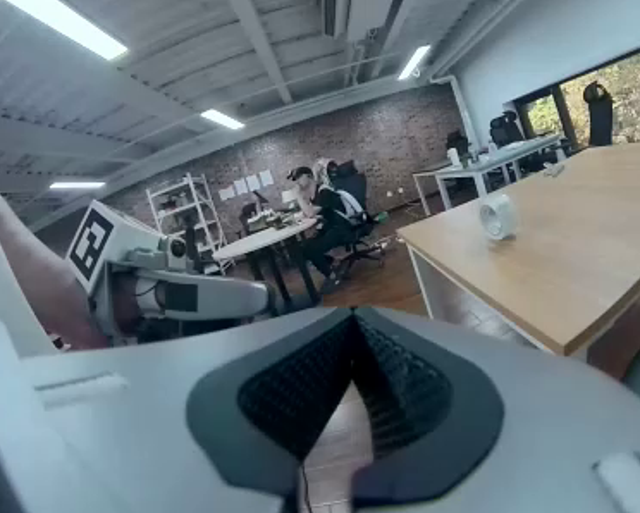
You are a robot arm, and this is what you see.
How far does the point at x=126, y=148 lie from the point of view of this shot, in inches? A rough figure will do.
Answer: 161 in.
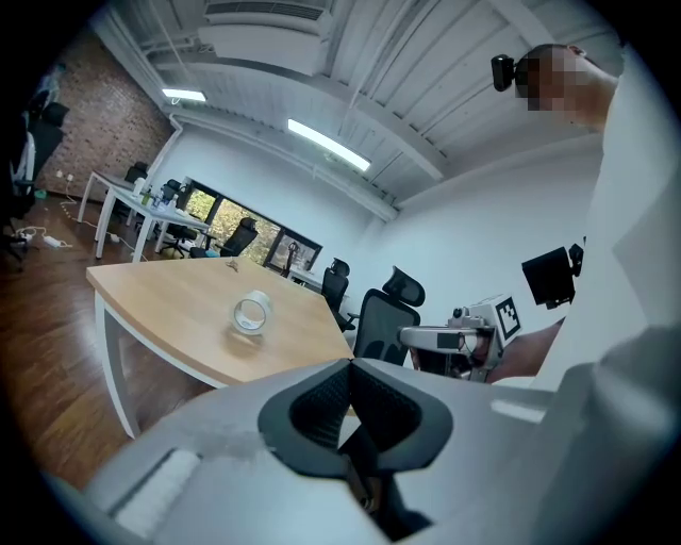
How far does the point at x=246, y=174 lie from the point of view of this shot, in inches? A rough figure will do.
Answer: 100 in.
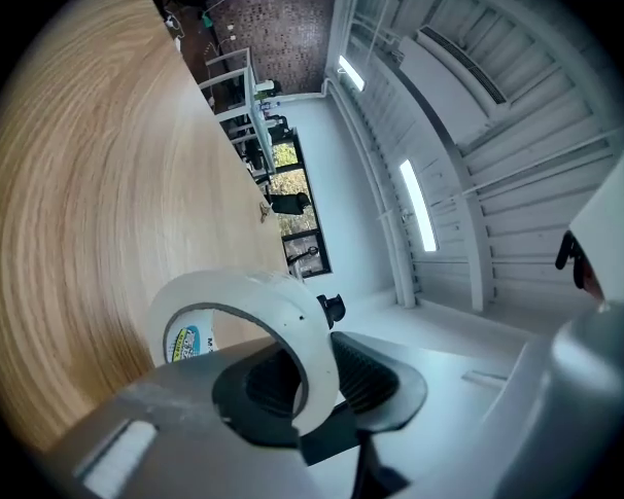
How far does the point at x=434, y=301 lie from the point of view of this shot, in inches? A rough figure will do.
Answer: 75 in.
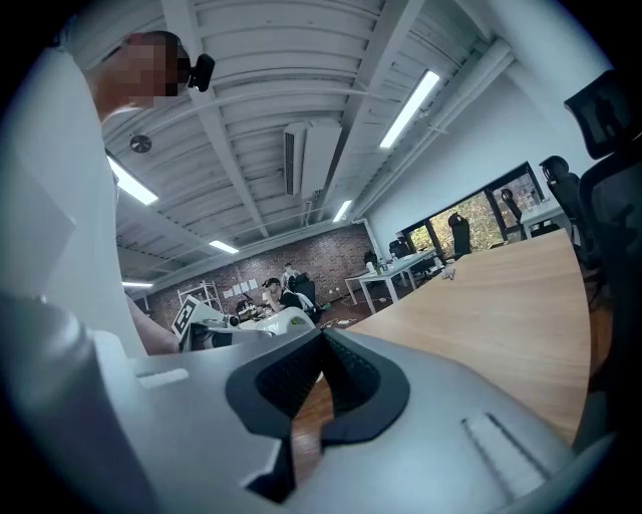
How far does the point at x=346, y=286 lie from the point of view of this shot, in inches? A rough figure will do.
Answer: 185 in.
